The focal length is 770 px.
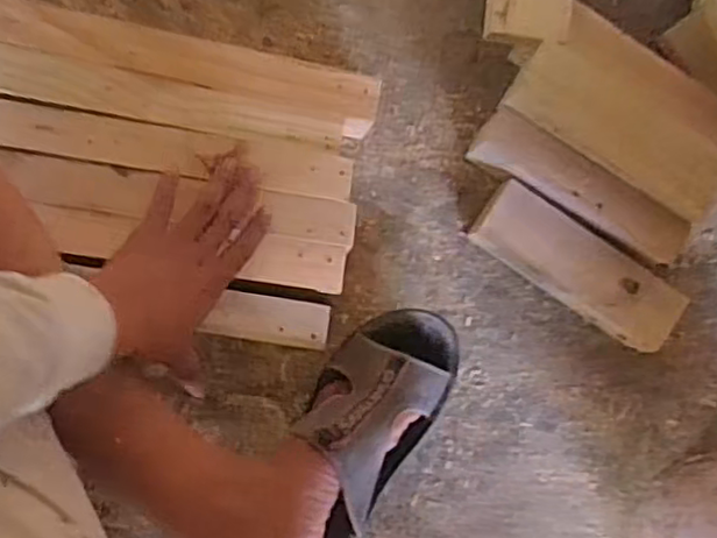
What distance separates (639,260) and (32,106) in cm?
52.9

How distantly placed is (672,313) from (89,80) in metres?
0.538

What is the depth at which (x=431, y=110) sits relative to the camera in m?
0.723

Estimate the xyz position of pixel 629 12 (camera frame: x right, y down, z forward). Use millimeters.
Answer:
(250, -239, 774)

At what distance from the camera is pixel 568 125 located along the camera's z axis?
0.685 metres

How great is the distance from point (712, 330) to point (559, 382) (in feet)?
0.509

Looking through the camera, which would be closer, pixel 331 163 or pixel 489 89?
pixel 331 163

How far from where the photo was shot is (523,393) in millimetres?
715

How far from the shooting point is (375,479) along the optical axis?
2.004 ft

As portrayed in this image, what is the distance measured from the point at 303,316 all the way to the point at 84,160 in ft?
0.709

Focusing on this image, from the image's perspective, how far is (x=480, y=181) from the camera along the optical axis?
0.715 metres

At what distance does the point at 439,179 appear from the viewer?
0.720 metres

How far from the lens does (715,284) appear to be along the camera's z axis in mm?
763

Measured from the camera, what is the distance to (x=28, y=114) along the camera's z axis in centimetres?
59.7

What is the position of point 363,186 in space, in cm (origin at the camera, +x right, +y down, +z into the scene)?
(0.1, -7.3, 71.1)

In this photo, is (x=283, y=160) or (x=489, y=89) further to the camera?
(x=489, y=89)

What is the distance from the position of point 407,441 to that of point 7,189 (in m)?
0.362

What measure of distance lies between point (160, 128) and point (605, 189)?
0.382 meters

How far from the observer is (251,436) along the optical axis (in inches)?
26.37

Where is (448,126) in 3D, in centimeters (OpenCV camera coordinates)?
(7.8, -12.8, 72.5)
